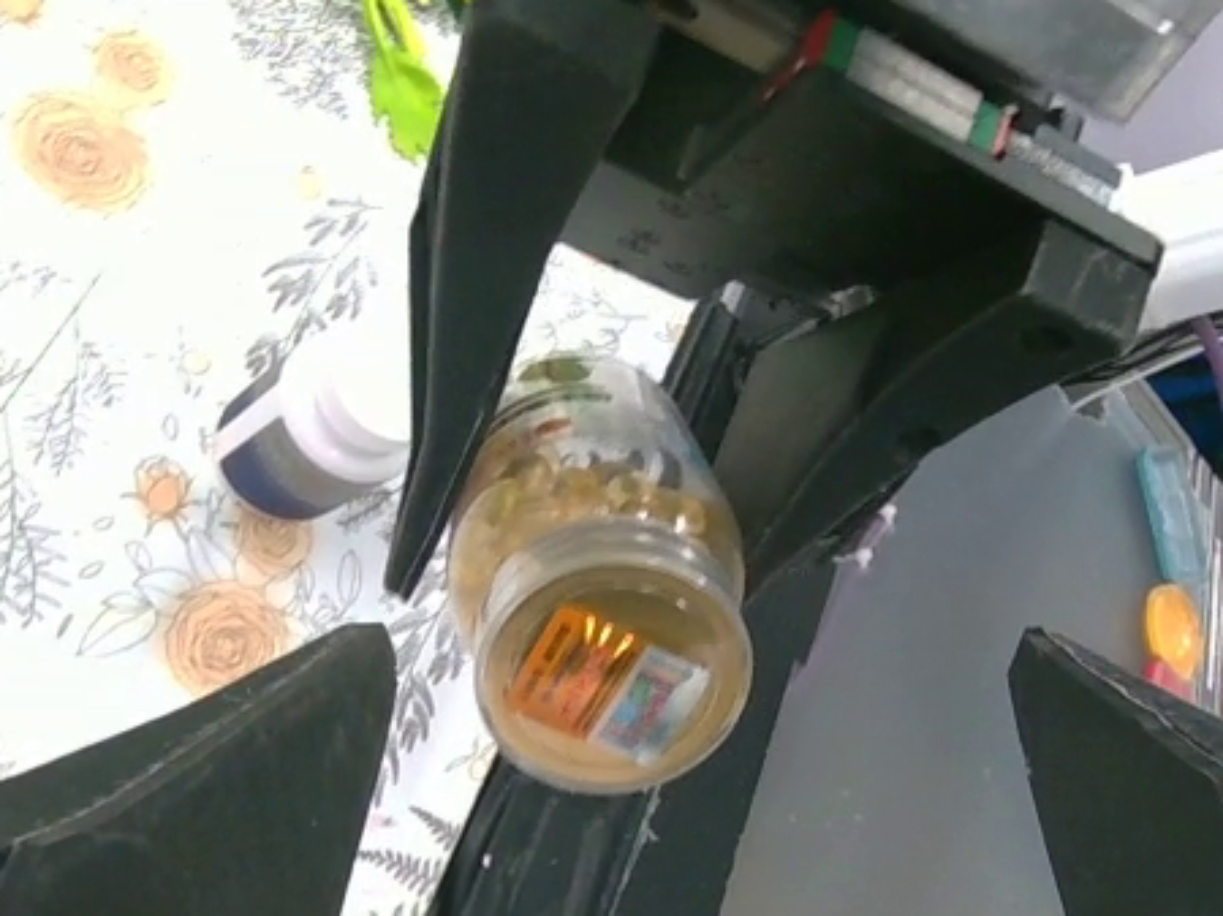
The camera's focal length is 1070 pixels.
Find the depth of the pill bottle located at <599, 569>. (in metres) 0.146 metres.
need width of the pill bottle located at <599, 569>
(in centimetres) 4.8 centimetres.
